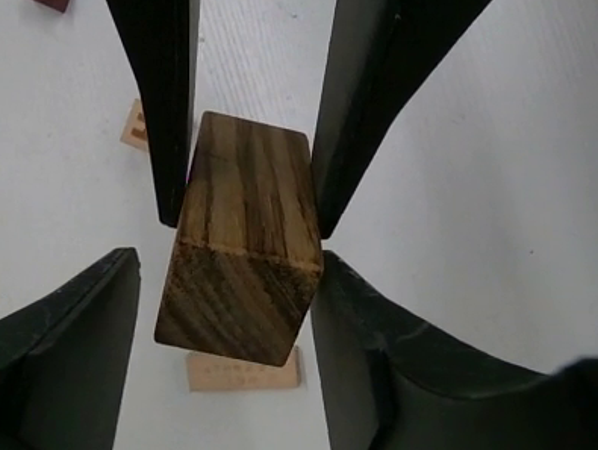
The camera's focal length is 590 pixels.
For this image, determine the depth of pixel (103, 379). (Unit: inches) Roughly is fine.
4in, roughly.
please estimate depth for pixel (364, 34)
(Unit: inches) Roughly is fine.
I'd say 4in.
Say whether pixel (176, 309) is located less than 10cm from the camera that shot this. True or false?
false
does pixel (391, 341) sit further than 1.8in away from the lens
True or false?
true
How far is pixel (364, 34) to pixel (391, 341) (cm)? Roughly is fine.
They're about 6cm apart.
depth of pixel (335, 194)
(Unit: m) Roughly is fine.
That's 0.14m.
